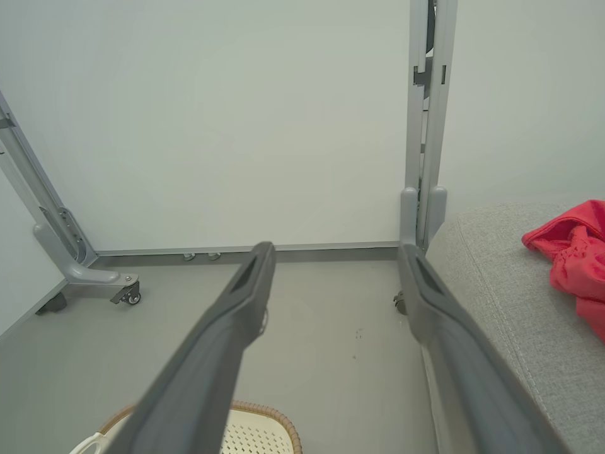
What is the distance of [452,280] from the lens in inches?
14.91

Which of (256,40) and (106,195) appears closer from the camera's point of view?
(256,40)

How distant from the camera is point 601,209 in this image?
29.2cm

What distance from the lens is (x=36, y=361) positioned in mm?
775

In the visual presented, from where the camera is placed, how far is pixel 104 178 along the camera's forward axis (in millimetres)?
856

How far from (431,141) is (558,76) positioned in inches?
10.44

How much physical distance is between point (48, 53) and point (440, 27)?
83.8 centimetres

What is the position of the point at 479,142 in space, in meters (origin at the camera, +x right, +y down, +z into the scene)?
(0.393, -0.186, 0.656)

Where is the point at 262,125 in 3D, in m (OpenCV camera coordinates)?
(-0.090, -0.231, 0.715)

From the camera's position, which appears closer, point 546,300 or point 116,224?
point 546,300

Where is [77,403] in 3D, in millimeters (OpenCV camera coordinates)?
(-471, 370, 662)

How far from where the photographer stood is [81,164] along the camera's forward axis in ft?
2.767

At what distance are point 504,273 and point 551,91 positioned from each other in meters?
0.503

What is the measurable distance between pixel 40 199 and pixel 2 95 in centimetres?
26.5

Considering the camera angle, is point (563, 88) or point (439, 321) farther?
point (563, 88)

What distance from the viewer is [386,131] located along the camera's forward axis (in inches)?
26.79

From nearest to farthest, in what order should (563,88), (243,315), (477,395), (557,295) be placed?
(477,395)
(243,315)
(557,295)
(563,88)

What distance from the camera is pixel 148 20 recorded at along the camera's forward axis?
633mm

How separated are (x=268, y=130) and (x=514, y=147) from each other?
55.3 centimetres

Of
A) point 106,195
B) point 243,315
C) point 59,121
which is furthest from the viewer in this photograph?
point 106,195

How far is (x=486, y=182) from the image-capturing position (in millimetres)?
702

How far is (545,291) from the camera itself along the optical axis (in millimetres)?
281

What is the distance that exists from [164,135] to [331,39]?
0.447 metres
